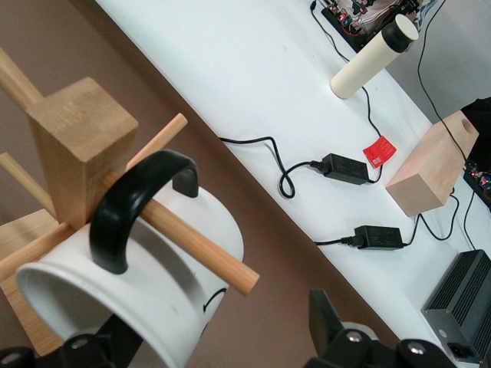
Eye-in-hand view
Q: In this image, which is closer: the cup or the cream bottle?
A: cup
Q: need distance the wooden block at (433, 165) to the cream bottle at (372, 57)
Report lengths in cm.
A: 28.7
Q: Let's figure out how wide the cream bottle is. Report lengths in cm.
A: 6.7
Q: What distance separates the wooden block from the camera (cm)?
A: 69.1
